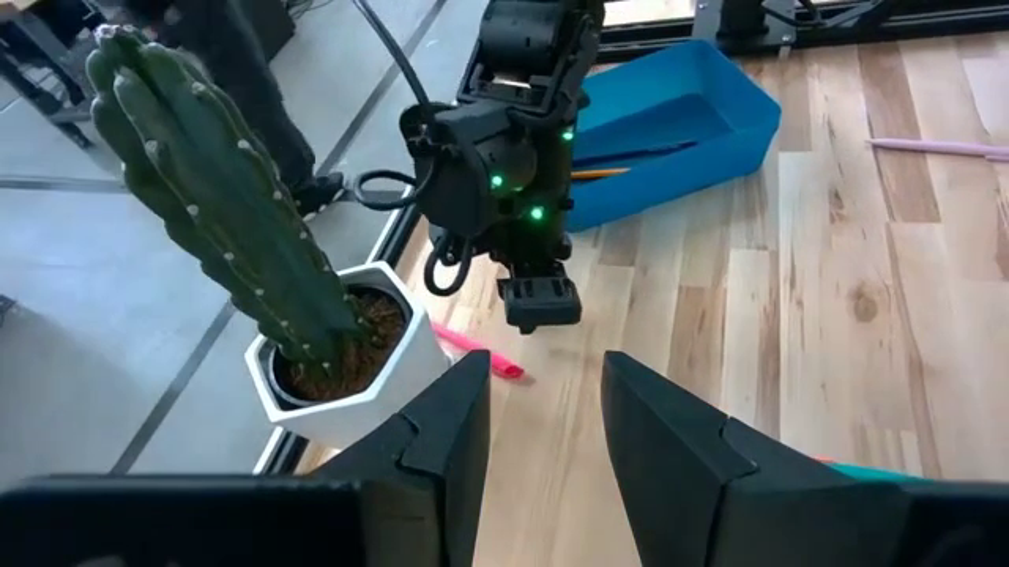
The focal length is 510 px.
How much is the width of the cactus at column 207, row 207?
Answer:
6.6cm
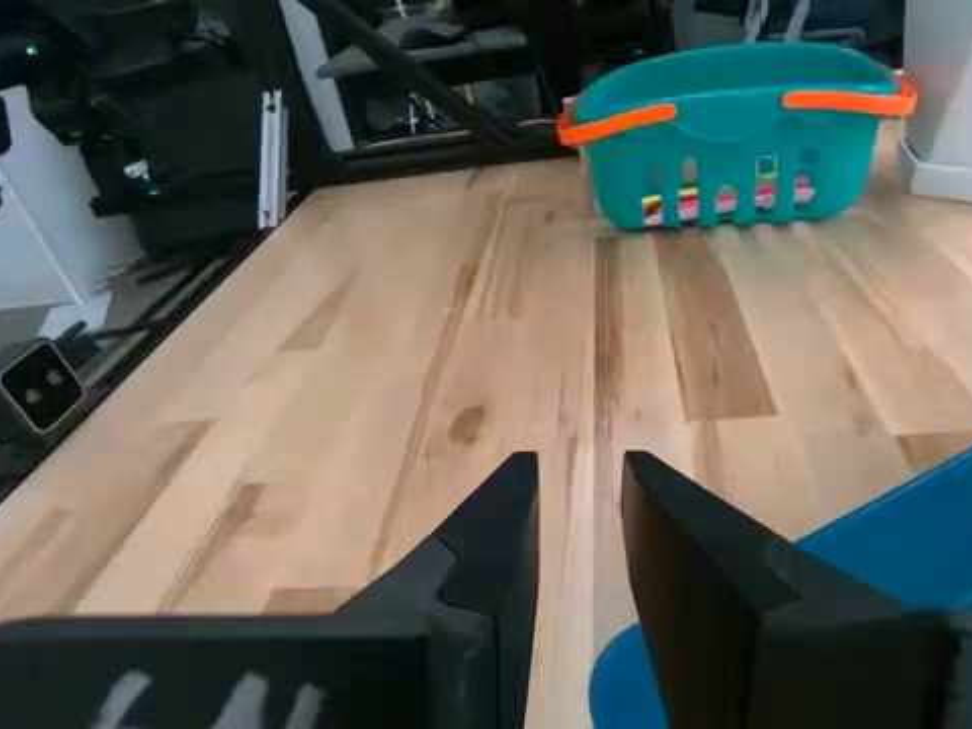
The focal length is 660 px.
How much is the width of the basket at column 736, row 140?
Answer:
21.2cm
